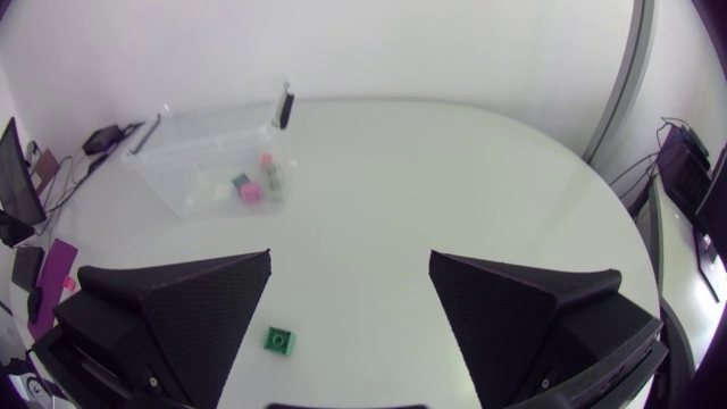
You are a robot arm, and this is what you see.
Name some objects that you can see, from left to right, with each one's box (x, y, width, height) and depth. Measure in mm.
clear plastic box: [122, 82, 172, 136], 321 mm
pink toy block: [239, 182, 23, 22], 398 mm
green toy brick: [264, 327, 31, 29], 273 mm

